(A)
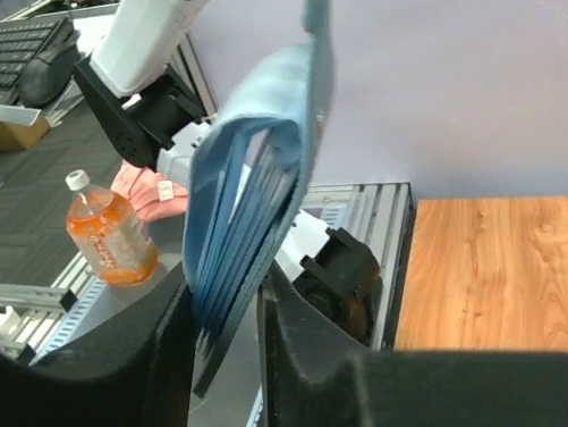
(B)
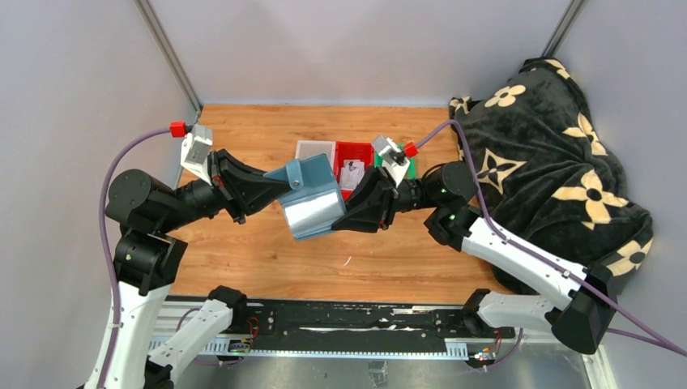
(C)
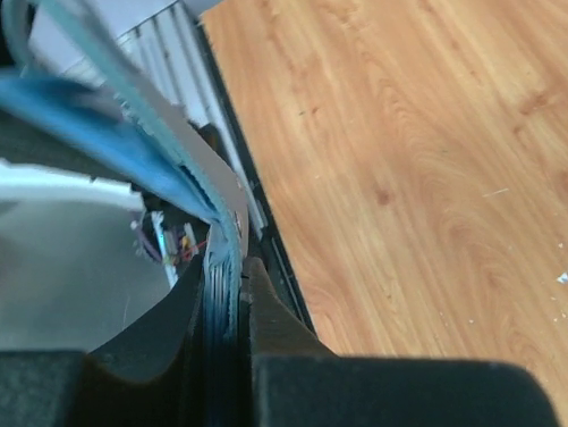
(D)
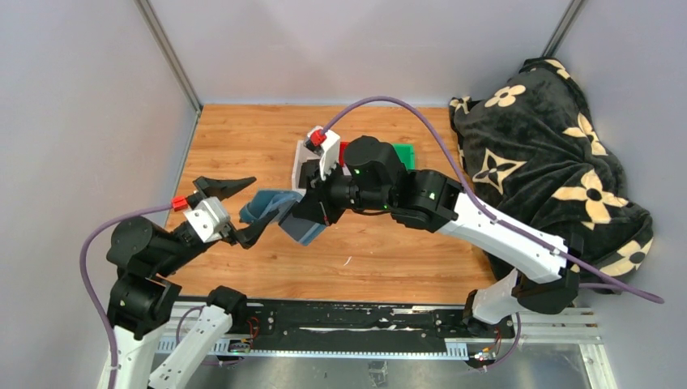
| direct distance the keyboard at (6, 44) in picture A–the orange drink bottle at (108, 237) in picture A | 0.311 m |
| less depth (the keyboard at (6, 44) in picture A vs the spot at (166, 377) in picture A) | the spot at (166, 377) in picture A |
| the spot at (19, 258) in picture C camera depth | 0.641 m |
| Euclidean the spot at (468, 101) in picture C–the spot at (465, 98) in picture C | 0.005 m |
